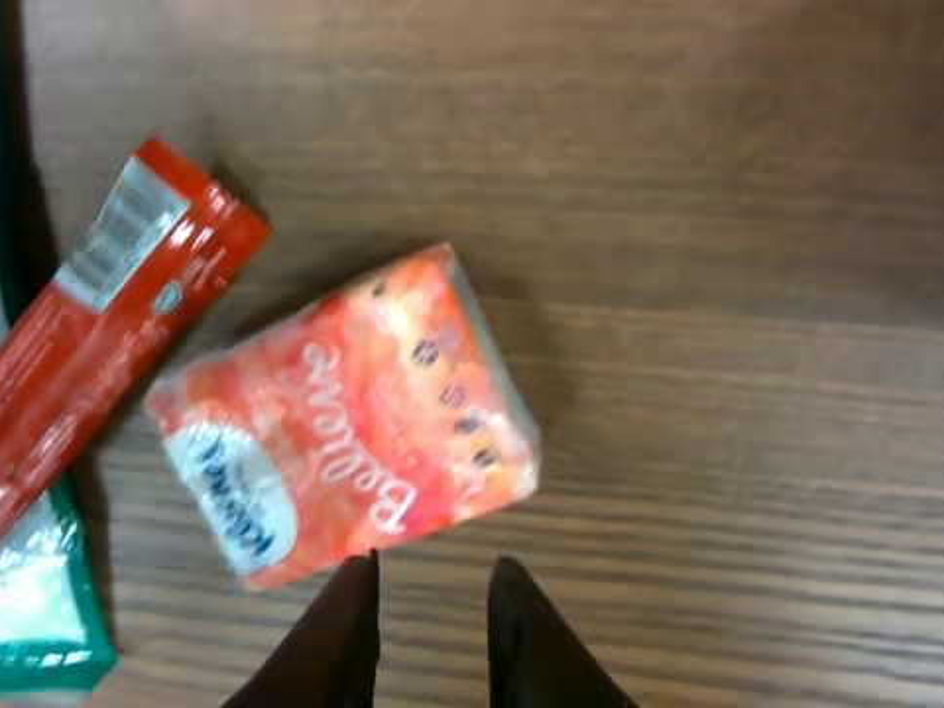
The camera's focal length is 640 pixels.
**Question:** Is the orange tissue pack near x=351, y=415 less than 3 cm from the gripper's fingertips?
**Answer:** No

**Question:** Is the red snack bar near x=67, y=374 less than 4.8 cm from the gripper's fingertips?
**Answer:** No

